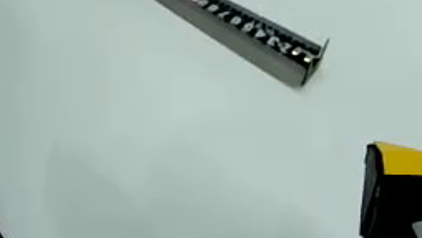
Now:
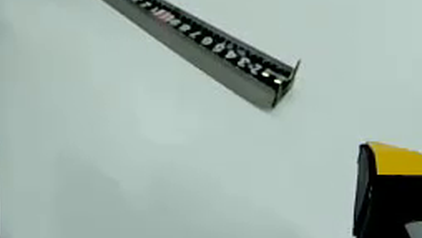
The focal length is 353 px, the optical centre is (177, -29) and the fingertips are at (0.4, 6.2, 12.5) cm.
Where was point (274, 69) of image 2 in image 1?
[304, 47]
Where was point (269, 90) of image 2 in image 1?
[299, 69]
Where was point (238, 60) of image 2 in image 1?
[267, 39]
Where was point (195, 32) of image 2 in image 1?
[223, 12]
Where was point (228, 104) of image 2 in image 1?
[256, 83]
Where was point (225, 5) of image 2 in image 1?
out of view
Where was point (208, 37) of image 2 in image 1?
[237, 17]
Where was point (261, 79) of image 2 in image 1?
[291, 57]
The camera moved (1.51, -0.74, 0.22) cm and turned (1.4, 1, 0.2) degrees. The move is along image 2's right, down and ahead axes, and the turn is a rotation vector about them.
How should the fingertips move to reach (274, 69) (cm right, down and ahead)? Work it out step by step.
Match in image 1: (304, 47)
Lens distortion: too large to triangulate
Estimated depth ≈ 20.3 cm
Right of the camera ≈ 5.9 cm
Down from the camera ≈ 6.0 cm
From the fingertips = (right, down, depth) − fingertips = (5.9, 6.0, 20.3) − (0.4, 6.2, 12.5) = (5.5, -0.2, 7.8) cm
Would the fingertips close on that exact spot? no
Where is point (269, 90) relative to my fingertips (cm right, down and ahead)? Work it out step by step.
Match in image 1: (299, 69)
Lens distortion: too large to triangulate
Estimated depth ≈ 19.2 cm
Right of the camera ≈ 5.4 cm
Down from the camera ≈ 6.9 cm
From the fingertips = (right, down, depth) − fingertips = (5.4, 6.9, 19.2) − (0.4, 6.2, 12.5) = (5.0, 0.7, 6.7) cm
Would the fingertips close on that exact spot? no
